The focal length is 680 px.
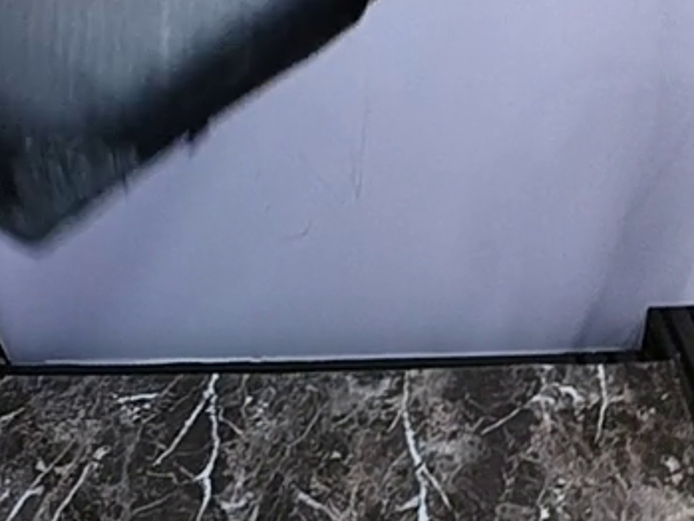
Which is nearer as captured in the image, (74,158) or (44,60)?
(44,60)

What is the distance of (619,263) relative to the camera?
598mm

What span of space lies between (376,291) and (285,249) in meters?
0.094

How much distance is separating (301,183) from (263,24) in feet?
0.469

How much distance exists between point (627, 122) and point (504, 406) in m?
0.255

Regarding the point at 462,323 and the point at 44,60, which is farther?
the point at 462,323

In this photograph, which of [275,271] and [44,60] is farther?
[275,271]

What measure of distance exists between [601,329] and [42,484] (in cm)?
53.2

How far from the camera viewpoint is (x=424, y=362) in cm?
61.2

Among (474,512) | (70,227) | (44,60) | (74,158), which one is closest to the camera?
(474,512)

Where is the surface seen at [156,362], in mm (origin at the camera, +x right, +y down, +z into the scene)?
(-201, 107, 693)

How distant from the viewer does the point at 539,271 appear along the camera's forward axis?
0.611 metres

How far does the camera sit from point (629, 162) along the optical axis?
54.8cm

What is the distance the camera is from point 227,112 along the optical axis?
0.563 m

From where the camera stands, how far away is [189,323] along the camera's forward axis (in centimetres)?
68.3

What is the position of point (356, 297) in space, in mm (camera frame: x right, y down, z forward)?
(9, 35, 646)

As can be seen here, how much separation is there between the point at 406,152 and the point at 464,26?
0.384ft

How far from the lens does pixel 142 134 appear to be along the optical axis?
0.581 meters

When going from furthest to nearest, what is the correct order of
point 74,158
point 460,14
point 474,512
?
point 74,158 > point 460,14 > point 474,512

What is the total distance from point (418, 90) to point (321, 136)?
9.1 cm

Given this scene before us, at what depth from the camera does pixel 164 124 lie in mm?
573

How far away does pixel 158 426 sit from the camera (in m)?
0.554

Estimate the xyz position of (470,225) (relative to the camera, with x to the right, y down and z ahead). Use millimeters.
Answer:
(108, -31, 595)
